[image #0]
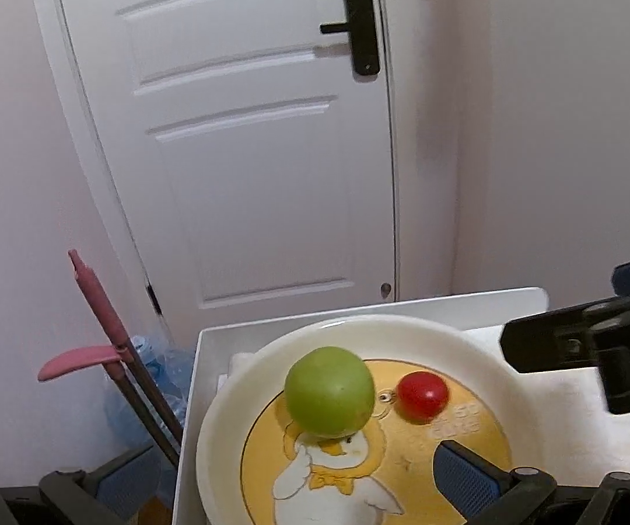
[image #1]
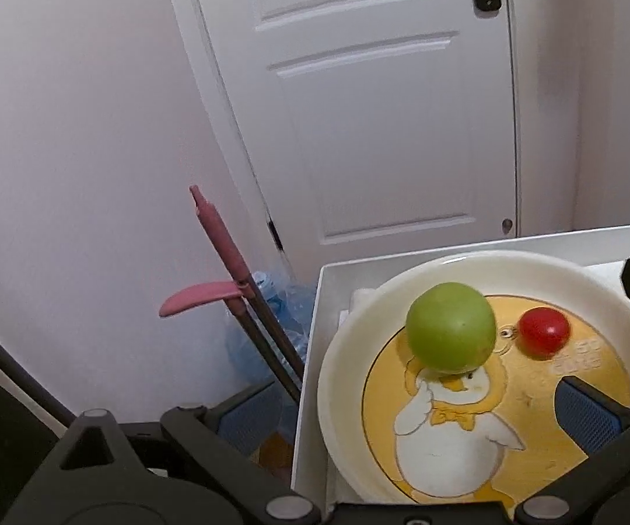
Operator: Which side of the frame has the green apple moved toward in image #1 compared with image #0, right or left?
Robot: right
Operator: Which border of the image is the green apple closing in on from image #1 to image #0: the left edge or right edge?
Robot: left edge
